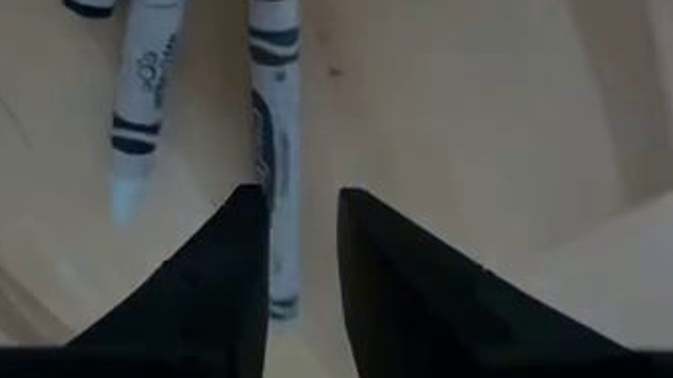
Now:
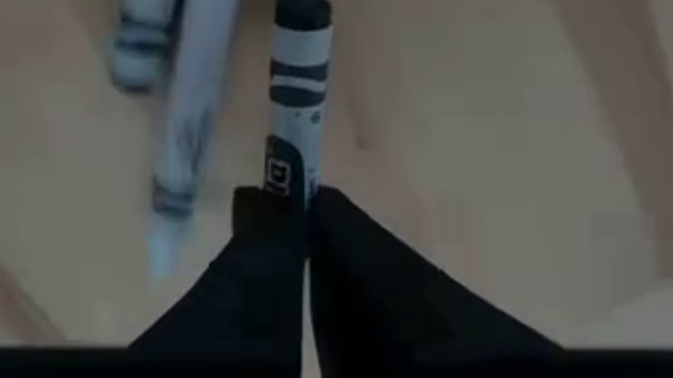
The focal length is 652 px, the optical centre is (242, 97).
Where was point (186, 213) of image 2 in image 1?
[150, 149]
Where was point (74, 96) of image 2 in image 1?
[22, 20]
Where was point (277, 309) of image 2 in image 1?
on the gripper
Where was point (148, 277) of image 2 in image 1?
[106, 219]
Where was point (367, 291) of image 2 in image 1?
on the gripper
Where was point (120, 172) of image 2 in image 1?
[75, 105]
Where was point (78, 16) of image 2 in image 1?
out of view
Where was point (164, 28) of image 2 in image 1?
out of view
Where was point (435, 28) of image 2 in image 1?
out of view
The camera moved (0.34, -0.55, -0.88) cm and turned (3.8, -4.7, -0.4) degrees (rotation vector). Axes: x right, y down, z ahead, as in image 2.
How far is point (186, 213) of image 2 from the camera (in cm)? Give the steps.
Same point in image 1: (150, 149)
Lens distortion: small
With the camera's turn undone = (150, 149) rotated by (-3.8, 4.7, 0.4) degrees = (203, 192)
Parallax in y = 192 − 213 = -21 px
Pixels from centre = 192 − 97 = 95 px
Depth = (focal length × move down − pixels from centre × move ahead) / parallax = (652 × (-0.55) − 95 × (-0.88)) / (-21) = (-358.6 − (-83.6)) / (-21) = -275 / (-21) = 13.1 cm
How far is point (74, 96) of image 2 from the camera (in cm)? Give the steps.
Same point in image 1: (22, 20)
Lens distortion: small
With the camera's turn undone = (22, 20) rotated by (-3.8, 4.7, 0.4) degrees = (82, 64)
Parallax in y = 64 − 96 = -32 px
Pixels from centre = 64 − 97 = -33 px
Depth = (focal length × move down − pixels from centre × move ahead) / parallax = (652 × (-0.55) − (-33) × (-0.88)) / (-32) = (-358.6 − 29.04) / (-32) = -387.64 / (-32) = 12.1 cm
